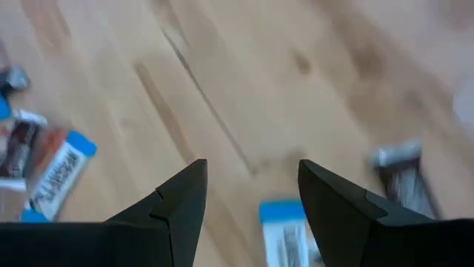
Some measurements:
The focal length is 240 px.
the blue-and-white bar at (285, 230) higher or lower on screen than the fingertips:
lower
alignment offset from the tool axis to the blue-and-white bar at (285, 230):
24 mm right, 68 mm down
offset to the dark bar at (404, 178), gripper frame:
100 mm right, 28 mm down, 42 mm forward
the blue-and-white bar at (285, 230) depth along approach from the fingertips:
38 mm
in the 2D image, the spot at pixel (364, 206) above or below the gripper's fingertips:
below
